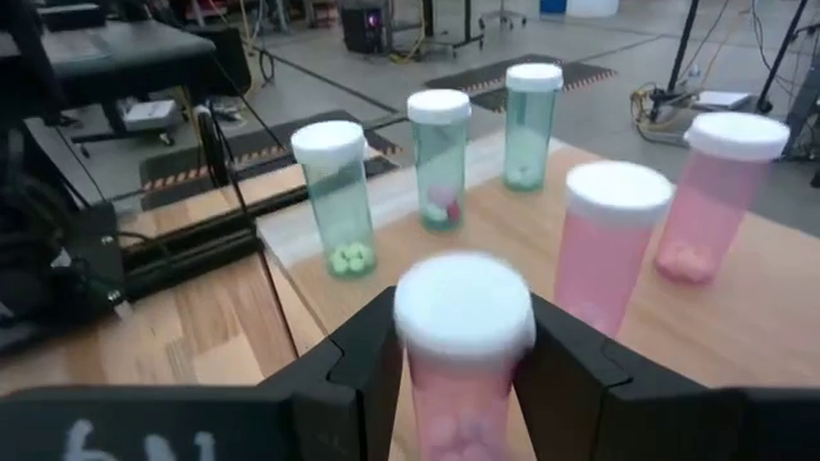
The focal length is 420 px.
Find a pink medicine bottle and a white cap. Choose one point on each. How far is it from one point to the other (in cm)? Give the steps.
Pink medicine bottle: pixel (463, 383), depth ≈ 8.2 cm
White cap: pixel (463, 314), depth ≈ 8.3 cm
Difference in the image plane ≈ 1.4 cm
Depth difference = 8.3 − 8.2 = 0.1 cm
Distance = √(difference in the image plane² + depth difference²) = √(1.4² + 0.1²) = 1.4 cm
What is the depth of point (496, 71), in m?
3.66
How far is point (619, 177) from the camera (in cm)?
11.3
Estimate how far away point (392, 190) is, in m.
0.23
